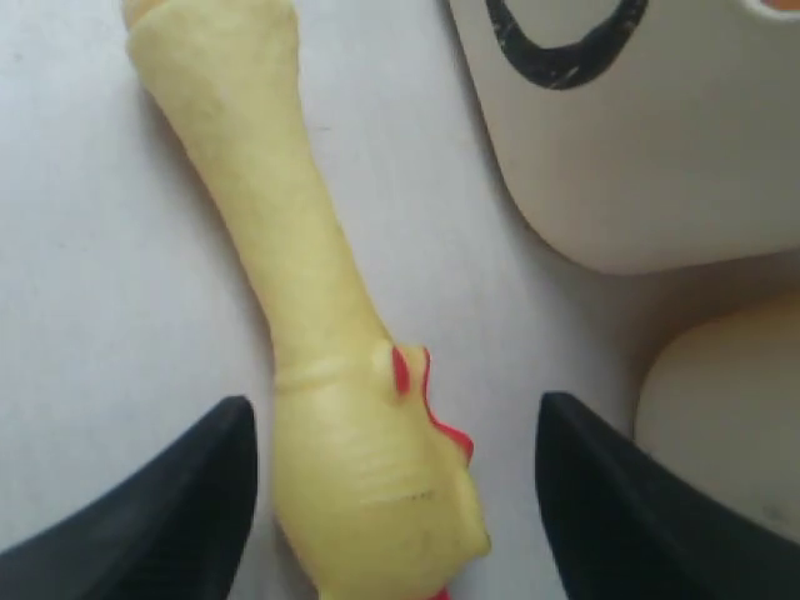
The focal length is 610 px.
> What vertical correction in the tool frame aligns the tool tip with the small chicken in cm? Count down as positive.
+1.7
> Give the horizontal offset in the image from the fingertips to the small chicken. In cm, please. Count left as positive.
+0.3
